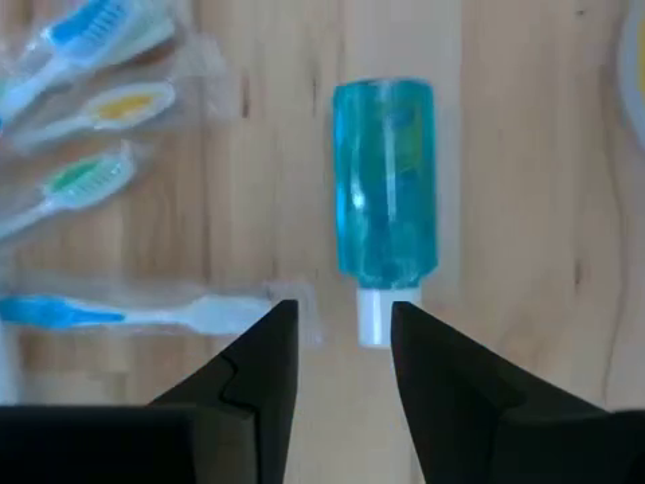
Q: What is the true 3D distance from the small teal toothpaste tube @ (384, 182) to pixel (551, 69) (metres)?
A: 0.081 m
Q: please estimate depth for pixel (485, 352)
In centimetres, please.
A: 7.6 cm
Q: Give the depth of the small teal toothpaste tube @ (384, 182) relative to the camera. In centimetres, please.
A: 14.5 cm
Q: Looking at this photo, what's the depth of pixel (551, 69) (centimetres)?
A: 16.5 cm
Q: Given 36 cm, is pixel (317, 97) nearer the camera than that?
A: yes
